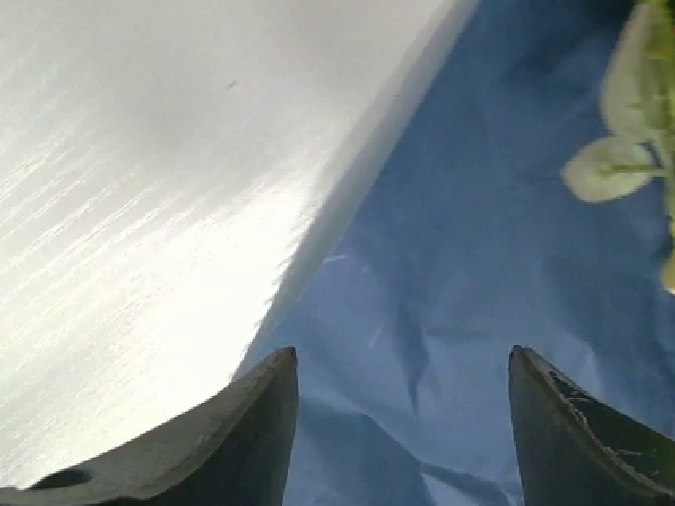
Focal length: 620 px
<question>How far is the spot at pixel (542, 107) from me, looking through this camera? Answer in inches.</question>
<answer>7.1</answer>
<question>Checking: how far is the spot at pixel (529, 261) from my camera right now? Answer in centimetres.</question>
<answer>20.1</answer>
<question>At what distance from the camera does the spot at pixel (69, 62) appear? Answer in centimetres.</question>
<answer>16.1</answer>
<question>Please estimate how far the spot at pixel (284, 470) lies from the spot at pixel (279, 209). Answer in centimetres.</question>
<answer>7.8</answer>
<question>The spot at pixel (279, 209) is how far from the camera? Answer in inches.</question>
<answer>7.2</answer>
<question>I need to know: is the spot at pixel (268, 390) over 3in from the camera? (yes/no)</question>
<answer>yes</answer>
